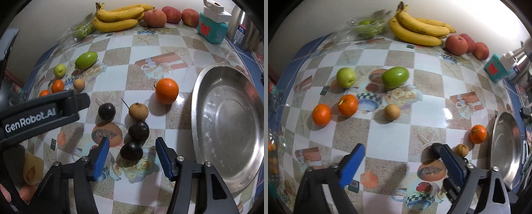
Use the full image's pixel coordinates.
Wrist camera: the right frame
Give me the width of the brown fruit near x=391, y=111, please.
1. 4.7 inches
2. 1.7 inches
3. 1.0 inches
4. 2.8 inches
3
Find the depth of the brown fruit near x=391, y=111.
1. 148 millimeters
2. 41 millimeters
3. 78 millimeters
1
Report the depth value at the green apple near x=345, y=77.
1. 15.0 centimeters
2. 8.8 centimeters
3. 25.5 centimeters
1
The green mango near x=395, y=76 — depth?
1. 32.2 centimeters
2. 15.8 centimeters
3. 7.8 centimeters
2
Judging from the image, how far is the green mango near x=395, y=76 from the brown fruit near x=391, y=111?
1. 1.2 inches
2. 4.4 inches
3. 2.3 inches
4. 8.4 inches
3
